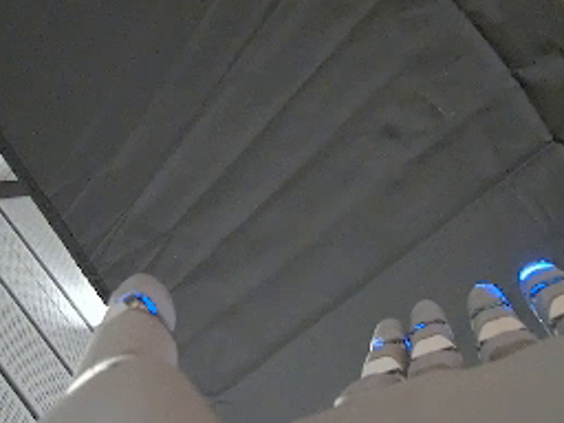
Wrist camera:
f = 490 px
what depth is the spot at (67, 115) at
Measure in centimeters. Approx. 93.9 cm
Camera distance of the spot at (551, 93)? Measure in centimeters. Approx. 62.8 cm
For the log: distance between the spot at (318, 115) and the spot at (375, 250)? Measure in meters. Approx. 0.209 m
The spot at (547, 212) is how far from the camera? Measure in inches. Approx. 25.5 in
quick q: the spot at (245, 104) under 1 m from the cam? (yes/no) Yes
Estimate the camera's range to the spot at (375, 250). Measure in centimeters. Approx. 74.6 cm
